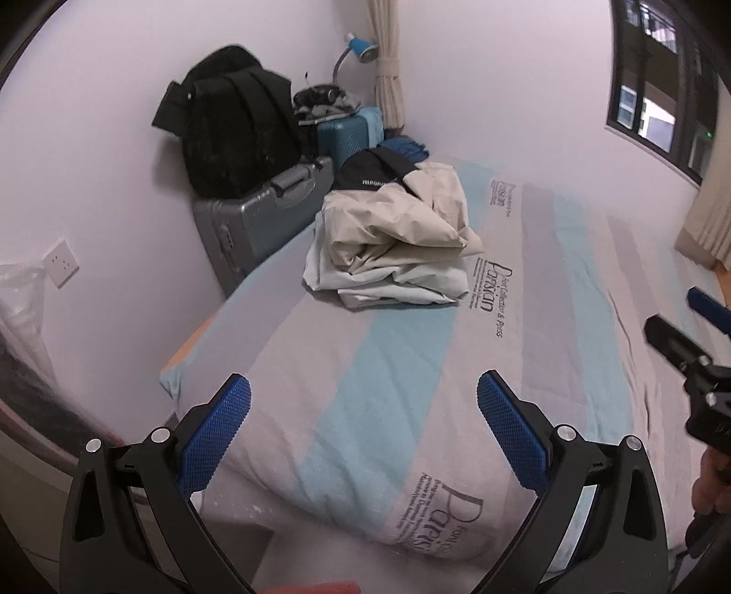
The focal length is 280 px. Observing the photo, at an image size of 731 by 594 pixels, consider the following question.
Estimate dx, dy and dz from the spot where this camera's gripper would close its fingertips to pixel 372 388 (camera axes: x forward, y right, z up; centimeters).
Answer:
(25.7, 1.2, -9.2)

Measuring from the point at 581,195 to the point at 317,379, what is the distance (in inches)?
49.24

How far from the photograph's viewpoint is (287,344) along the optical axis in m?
0.447

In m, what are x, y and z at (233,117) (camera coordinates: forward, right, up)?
(0.536, -0.324, 0.453)

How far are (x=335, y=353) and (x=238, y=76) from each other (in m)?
0.700

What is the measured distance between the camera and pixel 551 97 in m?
0.698

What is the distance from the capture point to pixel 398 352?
1.411 ft

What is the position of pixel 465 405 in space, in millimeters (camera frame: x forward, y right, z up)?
(358, 143, -150)

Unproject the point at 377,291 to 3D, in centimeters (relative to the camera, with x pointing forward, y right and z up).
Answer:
(48.5, 2.3, 1.3)

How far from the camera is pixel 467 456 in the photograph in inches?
11.96

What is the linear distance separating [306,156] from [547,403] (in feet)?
2.934

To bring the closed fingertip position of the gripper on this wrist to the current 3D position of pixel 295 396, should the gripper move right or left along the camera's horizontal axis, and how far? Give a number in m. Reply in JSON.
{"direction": "left", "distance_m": 0.098}

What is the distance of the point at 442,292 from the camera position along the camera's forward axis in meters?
0.496

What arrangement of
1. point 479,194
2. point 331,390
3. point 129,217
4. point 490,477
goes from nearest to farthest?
point 490,477 → point 331,390 → point 129,217 → point 479,194

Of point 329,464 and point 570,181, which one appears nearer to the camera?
point 329,464

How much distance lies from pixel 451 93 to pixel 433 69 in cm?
13.3

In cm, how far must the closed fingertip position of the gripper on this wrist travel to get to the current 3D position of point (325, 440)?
26.2

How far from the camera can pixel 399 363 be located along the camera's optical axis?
0.417 metres

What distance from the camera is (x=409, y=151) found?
1071 mm

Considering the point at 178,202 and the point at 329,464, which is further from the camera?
the point at 178,202

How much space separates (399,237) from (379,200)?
0.093 meters

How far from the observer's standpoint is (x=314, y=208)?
0.878 m

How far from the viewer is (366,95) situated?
1.047m

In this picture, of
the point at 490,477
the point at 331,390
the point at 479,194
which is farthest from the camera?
the point at 479,194

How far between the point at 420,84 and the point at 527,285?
991mm

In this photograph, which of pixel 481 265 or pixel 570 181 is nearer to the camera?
pixel 481 265

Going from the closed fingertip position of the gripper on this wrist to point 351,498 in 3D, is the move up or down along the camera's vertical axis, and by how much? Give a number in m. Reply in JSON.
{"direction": "down", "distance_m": 0.218}
